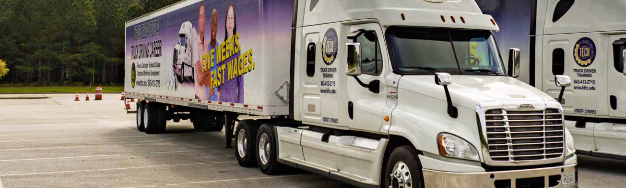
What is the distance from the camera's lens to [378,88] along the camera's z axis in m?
7.94

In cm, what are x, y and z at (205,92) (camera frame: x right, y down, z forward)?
(-205, -4, 1337)

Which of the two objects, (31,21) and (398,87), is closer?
(398,87)

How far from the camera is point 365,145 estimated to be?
26.4 ft

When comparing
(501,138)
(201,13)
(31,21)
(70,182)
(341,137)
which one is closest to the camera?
(501,138)

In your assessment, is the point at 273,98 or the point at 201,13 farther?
the point at 201,13

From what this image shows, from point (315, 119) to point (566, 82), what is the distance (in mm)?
3299

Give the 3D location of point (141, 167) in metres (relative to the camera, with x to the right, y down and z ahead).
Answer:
(-2.91, 1.25, 11.98)

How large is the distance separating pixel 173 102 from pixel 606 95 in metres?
9.27

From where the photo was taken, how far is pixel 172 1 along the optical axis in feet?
259

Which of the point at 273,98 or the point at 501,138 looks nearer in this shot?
the point at 501,138

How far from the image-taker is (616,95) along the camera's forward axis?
34.6 ft

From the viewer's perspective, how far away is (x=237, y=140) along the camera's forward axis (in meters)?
11.9

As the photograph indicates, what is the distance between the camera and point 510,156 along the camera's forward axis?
22.0ft

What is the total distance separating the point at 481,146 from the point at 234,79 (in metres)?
5.91

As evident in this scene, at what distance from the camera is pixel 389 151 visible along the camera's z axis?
781cm

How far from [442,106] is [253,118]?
16.7 feet

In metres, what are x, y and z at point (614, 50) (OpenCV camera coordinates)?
(4.75, -0.68, 10.57)

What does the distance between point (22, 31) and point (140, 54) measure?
6759 cm

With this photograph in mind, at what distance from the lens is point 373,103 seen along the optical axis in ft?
26.3

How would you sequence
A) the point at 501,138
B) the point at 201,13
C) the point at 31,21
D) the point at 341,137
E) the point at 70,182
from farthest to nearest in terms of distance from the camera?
the point at 31,21 > the point at 201,13 > the point at 70,182 > the point at 341,137 > the point at 501,138

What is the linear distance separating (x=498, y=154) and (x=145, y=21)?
13222 mm

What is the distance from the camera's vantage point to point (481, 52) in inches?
320
